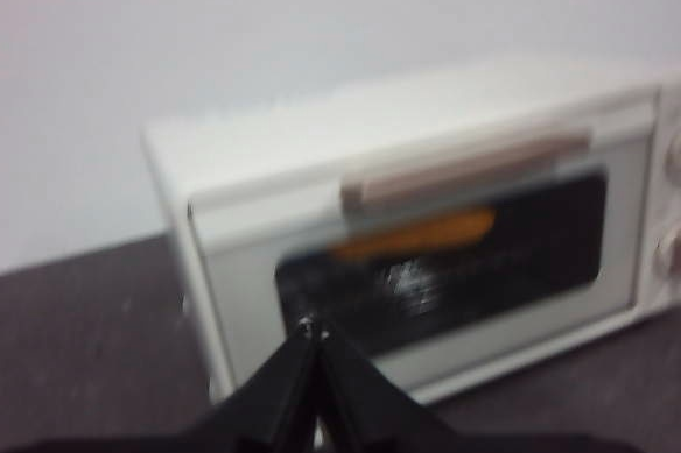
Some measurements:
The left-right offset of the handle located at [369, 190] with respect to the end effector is 2 cm right.
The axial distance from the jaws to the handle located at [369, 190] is 13 cm.
